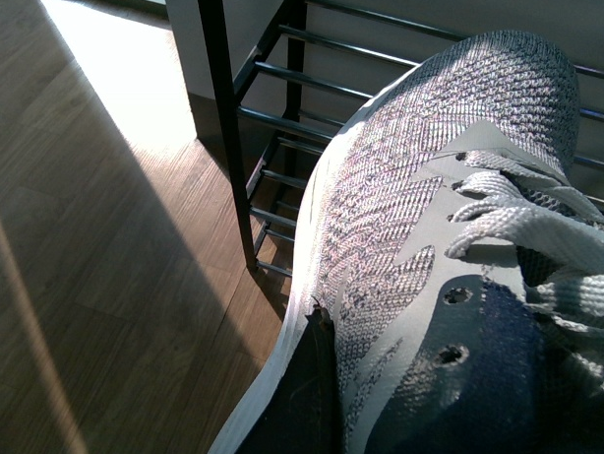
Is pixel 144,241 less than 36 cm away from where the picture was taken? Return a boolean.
False

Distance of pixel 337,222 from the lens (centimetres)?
11.6 cm

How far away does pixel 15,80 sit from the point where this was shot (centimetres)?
83.5 cm

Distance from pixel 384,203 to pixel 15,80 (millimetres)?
1018 mm

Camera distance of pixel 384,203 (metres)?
0.106 m

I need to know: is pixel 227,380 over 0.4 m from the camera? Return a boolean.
True

